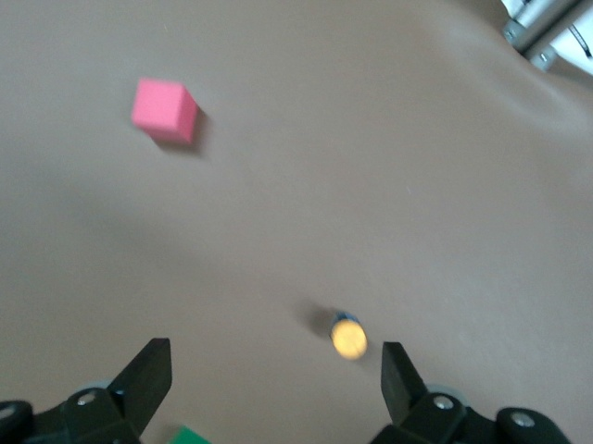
the pink cube at column 165, row 108 left/right from fingers: 6 in left
the pink cube at column 165, row 108 camera distance: 18 in
EE vertical move in image to aim at the pink cube at column 165, row 108: up
